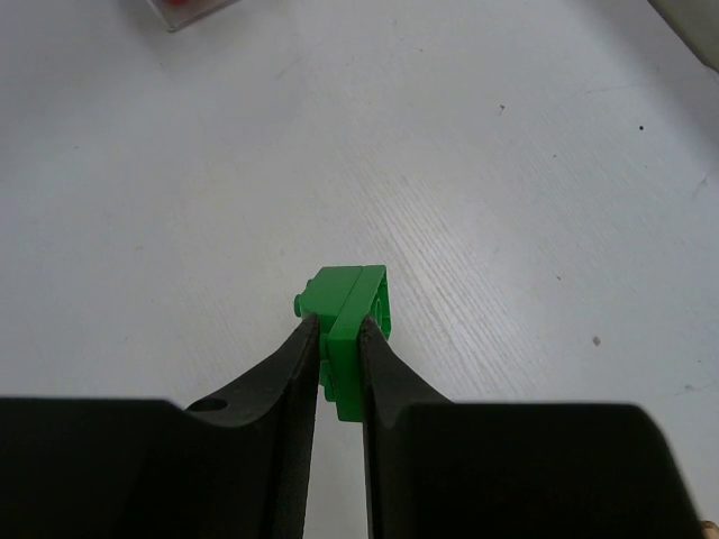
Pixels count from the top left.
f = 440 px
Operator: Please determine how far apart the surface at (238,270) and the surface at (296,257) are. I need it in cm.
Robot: The segment joining the surface at (238,270) and the surface at (296,257) has a length of 5 centimetres.
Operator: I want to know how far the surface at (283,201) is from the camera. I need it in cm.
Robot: Seen from the camera, the surface at (283,201) lies at a depth of 37 centimetres.
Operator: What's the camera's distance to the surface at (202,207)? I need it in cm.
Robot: The scene depth at the surface at (202,207) is 37 centimetres.
